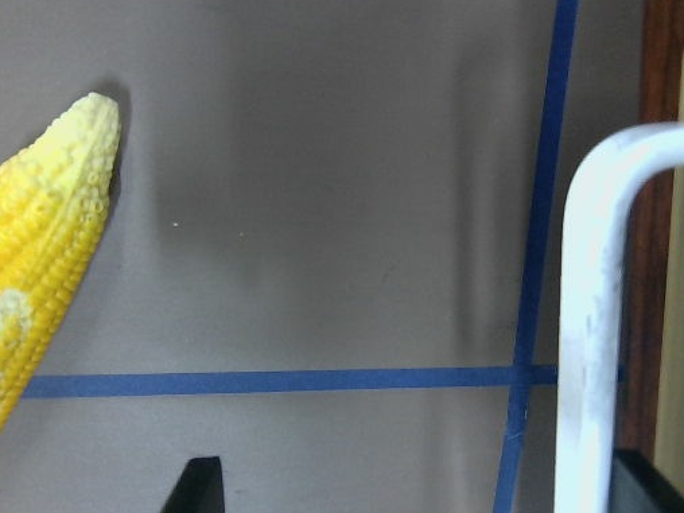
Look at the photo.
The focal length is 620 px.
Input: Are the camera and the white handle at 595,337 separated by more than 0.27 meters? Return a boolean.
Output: false
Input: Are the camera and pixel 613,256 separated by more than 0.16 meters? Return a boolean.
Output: false
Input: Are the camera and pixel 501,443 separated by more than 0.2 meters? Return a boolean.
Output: true
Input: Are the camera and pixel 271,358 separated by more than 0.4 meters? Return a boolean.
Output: false
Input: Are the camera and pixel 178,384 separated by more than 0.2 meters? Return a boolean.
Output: true
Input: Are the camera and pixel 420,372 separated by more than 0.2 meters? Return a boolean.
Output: true
